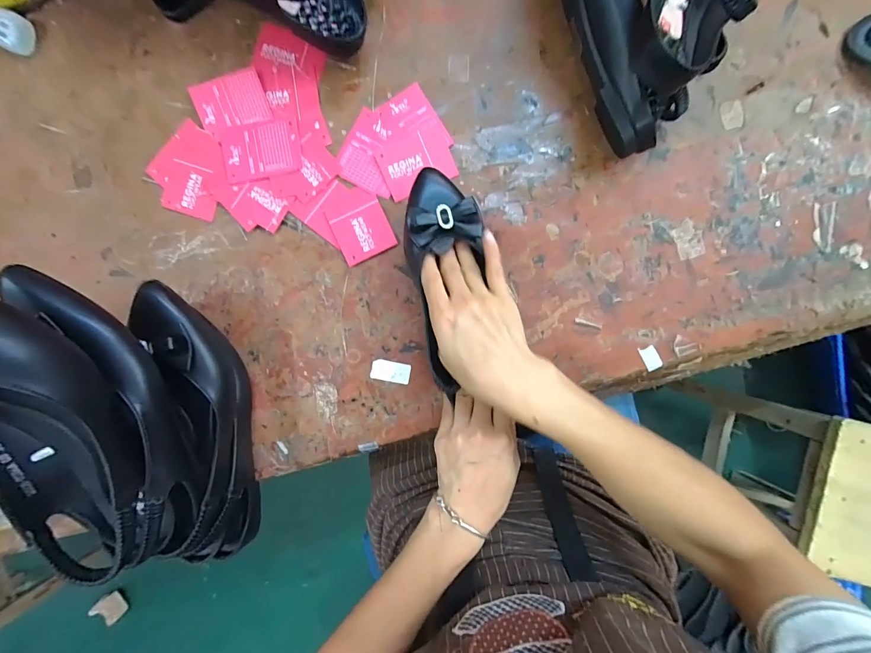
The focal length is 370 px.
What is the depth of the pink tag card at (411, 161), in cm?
37.7
